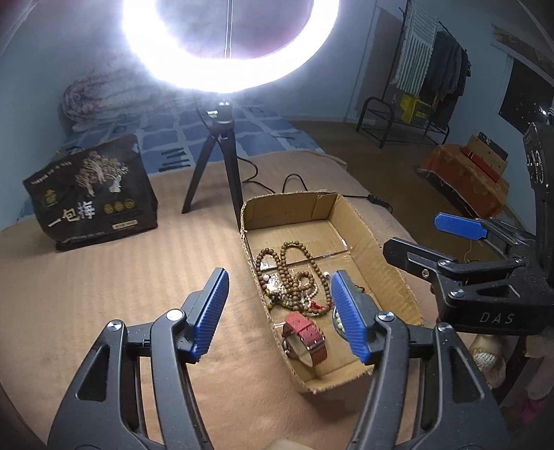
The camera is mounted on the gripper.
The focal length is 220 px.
- distance camera to the tan striped mat at (102, 295): 22 cm
- less depth (the surface at (436, 154) vs the surface at (290, 107)): The surface at (436, 154)
- the surface at (325, 276) depth from viewpoint: 30 cm
- farther object (the surface at (286, 208) | the surface at (438, 170)): The surface at (438, 170)
